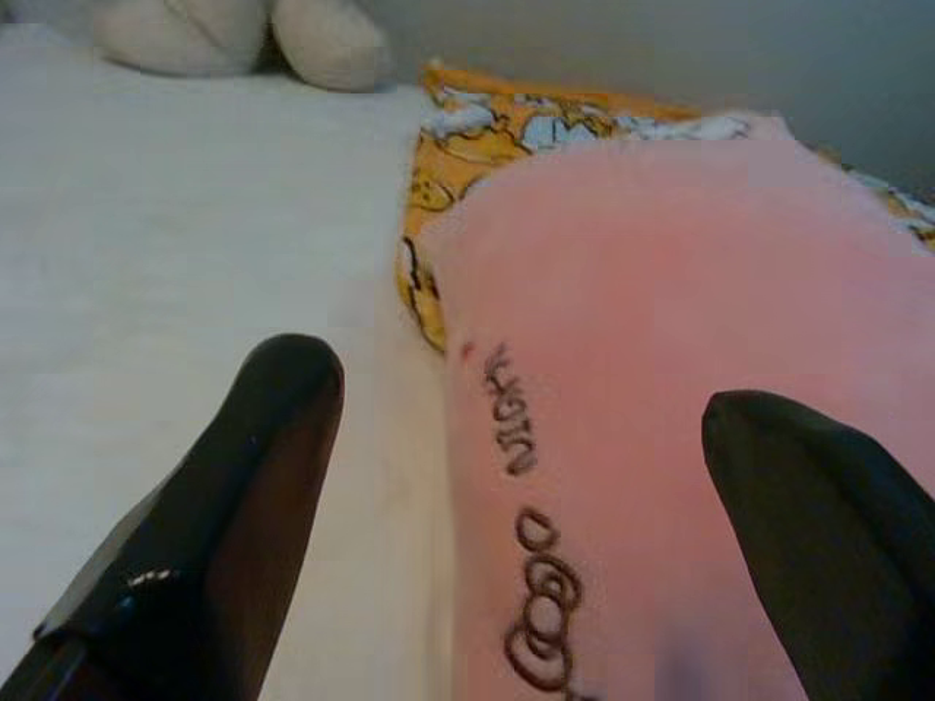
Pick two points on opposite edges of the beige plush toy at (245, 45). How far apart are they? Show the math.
Actual size ≈ 46.2 cm
Edges: (98, 45), (387, 45)
Apparent size = 387 - 98 = 289 px
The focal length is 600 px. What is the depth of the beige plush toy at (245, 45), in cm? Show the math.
Depth = focal length × actual size / apparent size = 600 × 46.2 / 289 = 95.9 cm
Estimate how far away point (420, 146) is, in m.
0.770
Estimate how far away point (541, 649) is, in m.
0.163
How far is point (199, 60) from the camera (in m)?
0.962
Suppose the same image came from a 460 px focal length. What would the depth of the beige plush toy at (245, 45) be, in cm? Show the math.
Depth = focal length × actual size / apparent size = 460 × 46.2 / 289 = 73.5 cm
